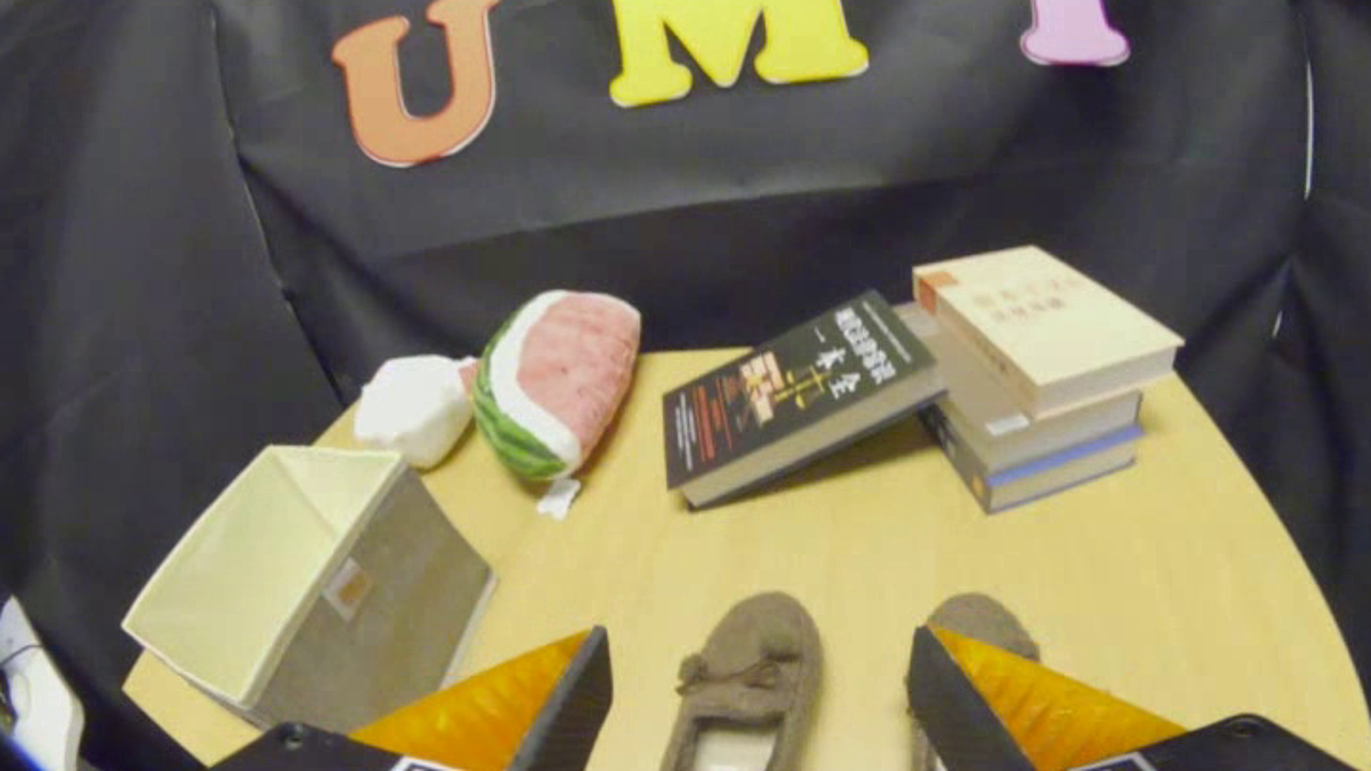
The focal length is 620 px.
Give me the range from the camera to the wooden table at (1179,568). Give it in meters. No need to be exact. 0.37 meters
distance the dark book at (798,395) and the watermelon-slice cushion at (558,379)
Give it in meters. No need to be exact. 0.24 meters
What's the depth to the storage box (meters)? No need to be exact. 0.27 meters
